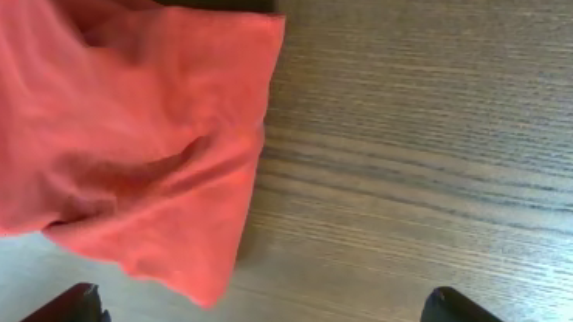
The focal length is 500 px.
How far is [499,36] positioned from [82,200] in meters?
0.198

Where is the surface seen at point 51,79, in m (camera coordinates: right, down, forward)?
(-0.101, -0.035, 0.210)

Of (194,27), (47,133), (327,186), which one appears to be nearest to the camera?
(194,27)

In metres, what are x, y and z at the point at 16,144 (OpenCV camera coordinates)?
(-0.126, -0.008, 0.226)

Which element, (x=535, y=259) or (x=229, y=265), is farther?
(x=229, y=265)

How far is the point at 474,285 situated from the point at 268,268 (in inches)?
4.21

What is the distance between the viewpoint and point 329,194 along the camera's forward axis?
25.5 centimetres

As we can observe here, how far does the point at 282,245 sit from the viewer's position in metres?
0.277

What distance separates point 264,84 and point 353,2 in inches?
2.07

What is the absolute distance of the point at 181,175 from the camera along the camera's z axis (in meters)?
0.222

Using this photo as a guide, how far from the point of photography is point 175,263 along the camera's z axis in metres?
0.251

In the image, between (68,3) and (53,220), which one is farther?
(53,220)

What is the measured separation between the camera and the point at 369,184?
247 mm

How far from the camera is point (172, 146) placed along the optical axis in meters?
0.215

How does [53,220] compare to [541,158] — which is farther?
[53,220]

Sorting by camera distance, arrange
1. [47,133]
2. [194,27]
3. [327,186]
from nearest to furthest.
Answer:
[194,27] < [47,133] < [327,186]

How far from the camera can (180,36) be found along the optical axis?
0.200 metres

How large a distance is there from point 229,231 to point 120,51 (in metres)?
0.100

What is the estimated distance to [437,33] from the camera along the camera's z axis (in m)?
0.209

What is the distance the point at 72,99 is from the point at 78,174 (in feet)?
0.128

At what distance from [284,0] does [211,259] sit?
129mm

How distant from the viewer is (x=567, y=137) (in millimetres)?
210

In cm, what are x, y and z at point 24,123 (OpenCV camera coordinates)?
(-12.0, -1.7, 22.2)
